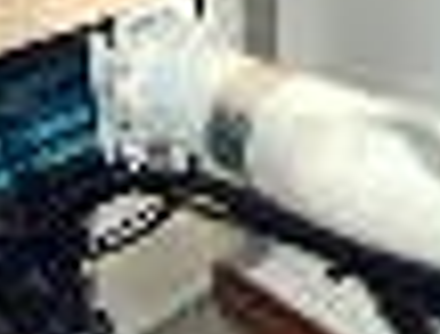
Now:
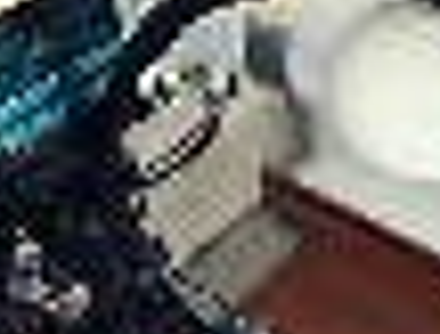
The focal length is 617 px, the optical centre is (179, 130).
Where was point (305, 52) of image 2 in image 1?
[267, 146]
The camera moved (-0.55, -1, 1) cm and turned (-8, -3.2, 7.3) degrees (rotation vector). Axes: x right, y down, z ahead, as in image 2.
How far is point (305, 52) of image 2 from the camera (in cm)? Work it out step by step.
Same point in image 1: (267, 146)
Lens distortion: small
Without the rotation = (267, 146) rotated by (8, 3.2, -7.3) degrees = (299, 46)
Parallax in x = 299 - 305 = -6 px, too small to triangulate
Estimated depth ~ 39.9 cm
